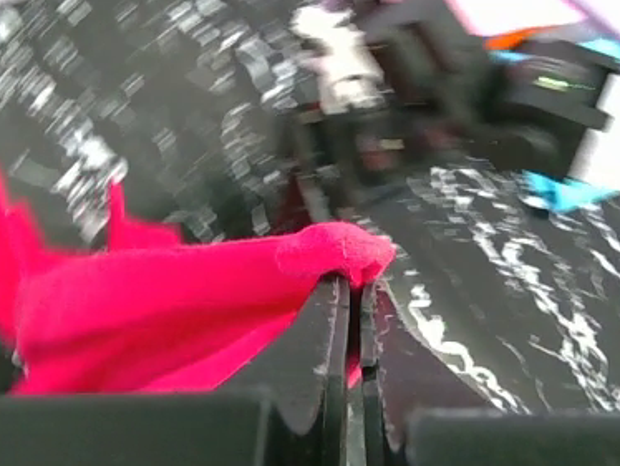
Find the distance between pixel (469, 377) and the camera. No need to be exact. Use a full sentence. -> From where the picture was taken, pixel (469, 377) is about 8 cm away.
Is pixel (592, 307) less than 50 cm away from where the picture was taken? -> No
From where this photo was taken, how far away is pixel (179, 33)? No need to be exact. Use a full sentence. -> The depth of pixel (179, 33) is 68 cm.
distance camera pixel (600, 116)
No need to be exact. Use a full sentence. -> The camera is separated from pixel (600, 116) by 36 cm.
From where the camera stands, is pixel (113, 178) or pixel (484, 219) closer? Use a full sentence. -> Comparing pixel (113, 178) and pixel (484, 219), the smaller distance from the camera belongs to pixel (113, 178).
